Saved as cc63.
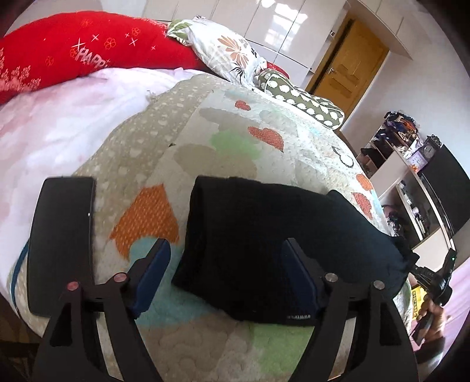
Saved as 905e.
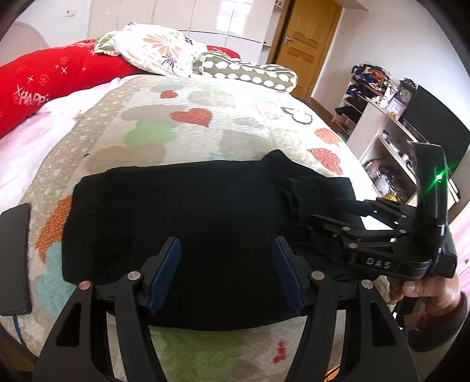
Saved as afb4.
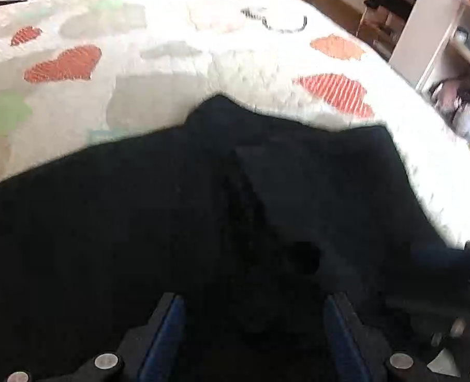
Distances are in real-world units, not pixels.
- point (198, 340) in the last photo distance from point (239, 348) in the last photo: 2 cm
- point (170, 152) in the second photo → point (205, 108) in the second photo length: 19 cm
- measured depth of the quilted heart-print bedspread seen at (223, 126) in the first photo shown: 35 cm
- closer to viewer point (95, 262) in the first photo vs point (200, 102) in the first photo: point (95, 262) in the first photo
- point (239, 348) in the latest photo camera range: 13 cm
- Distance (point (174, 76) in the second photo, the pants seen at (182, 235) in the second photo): 60 cm
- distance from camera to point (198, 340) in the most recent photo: 13 cm
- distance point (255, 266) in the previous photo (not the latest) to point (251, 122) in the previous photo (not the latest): 32 cm
